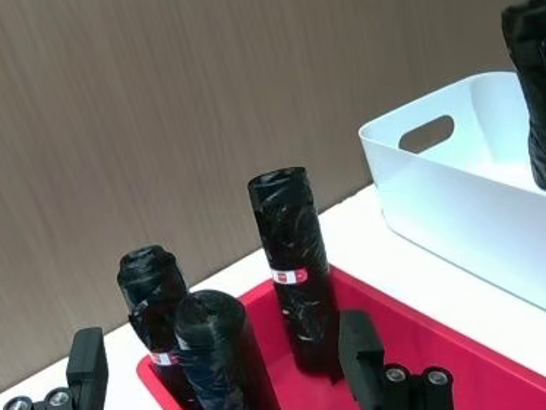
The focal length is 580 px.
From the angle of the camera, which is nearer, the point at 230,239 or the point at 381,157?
the point at 381,157

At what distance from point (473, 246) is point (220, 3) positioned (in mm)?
331

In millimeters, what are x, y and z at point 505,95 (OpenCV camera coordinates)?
(253, -121, 657)

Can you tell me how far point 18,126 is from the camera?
499mm

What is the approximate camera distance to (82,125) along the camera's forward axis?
0.531 meters

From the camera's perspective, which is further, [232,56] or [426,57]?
[426,57]

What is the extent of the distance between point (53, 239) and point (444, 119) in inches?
20.15

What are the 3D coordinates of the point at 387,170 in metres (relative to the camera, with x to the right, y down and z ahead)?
(0.110, -0.035, 0.582)

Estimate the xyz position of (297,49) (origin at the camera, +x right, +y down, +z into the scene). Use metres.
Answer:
(0.028, -0.174, 0.640)

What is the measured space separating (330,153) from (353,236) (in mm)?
107

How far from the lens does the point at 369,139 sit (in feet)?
1.918

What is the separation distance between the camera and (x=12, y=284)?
0.536 m

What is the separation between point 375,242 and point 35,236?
0.351 meters

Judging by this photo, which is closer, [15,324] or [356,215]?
[15,324]

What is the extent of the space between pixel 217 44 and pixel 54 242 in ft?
0.847

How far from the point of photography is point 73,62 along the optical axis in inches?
20.11

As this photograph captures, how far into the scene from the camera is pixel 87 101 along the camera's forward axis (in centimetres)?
52.8

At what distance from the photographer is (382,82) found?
0.719 metres

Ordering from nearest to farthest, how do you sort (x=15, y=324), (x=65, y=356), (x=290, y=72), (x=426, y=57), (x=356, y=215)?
1. (x=15, y=324)
2. (x=65, y=356)
3. (x=290, y=72)
4. (x=356, y=215)
5. (x=426, y=57)

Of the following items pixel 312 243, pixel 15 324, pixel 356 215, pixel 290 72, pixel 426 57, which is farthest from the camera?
pixel 426 57

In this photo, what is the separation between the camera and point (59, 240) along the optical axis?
0.550 m

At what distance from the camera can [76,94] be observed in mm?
521

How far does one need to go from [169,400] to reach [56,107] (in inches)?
11.06
